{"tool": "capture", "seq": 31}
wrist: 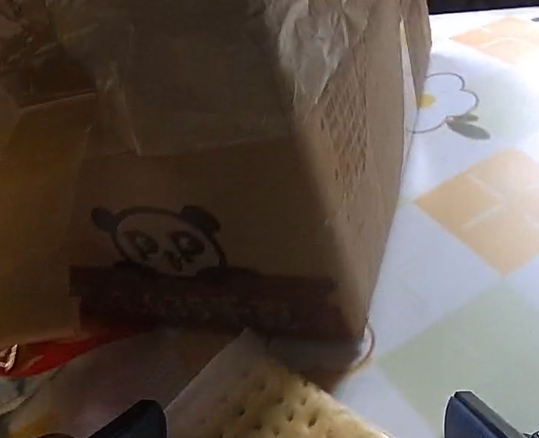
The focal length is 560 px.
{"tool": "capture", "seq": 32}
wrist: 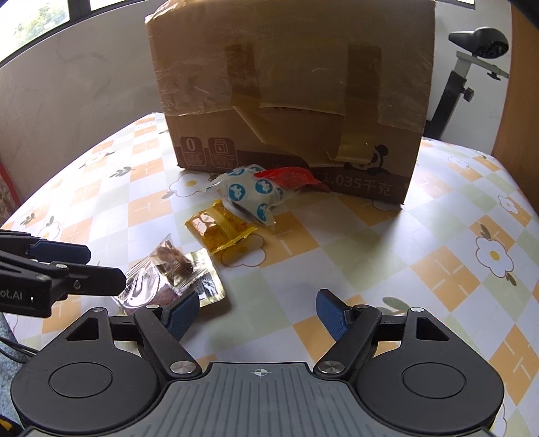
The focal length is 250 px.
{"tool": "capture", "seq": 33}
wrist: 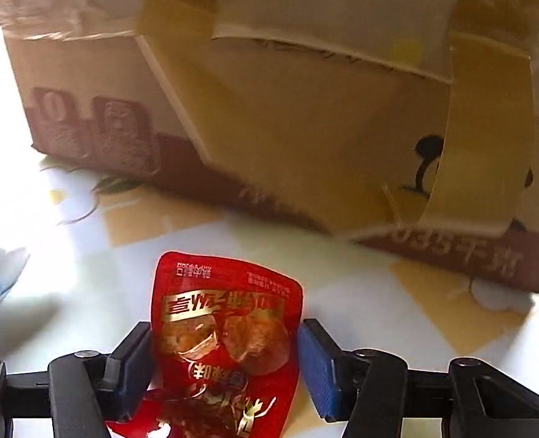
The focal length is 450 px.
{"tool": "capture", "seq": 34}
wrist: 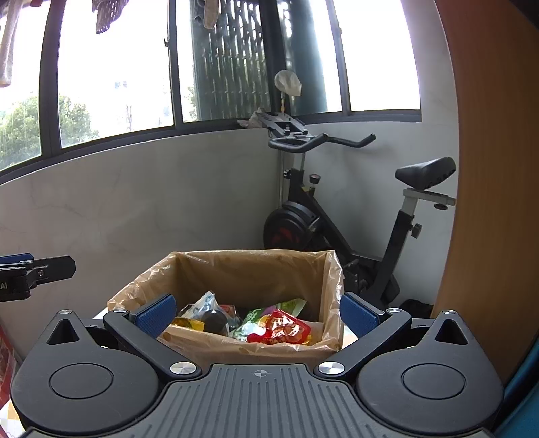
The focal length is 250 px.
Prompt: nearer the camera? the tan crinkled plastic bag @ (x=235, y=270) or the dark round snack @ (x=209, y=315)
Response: The dark round snack.

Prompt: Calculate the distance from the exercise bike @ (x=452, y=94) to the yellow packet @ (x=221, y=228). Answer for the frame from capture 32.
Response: ~94.1 cm.

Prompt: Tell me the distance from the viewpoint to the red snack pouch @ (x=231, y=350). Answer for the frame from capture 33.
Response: ~12.9 cm.

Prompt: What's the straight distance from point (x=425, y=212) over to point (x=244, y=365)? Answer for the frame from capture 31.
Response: ~9.7 cm.

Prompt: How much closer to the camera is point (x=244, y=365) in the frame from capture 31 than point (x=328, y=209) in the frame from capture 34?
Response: 130.4 cm.

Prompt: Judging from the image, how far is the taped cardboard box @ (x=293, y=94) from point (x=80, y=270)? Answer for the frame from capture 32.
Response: ~21.3 cm.

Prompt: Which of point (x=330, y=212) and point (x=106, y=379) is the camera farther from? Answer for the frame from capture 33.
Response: Point (x=330, y=212).

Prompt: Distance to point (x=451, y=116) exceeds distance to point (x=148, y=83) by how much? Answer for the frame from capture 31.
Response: ~13.9 cm.

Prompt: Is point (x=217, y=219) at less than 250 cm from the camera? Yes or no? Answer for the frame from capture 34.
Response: Yes.

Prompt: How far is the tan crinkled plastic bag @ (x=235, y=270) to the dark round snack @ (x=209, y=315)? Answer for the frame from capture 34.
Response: ~10.6 cm.

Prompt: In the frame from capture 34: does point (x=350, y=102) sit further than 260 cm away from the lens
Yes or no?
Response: No.

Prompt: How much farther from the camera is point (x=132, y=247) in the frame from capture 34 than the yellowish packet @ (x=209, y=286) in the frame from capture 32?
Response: 97.5 cm.

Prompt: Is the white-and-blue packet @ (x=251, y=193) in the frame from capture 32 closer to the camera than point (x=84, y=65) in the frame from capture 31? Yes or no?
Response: No.

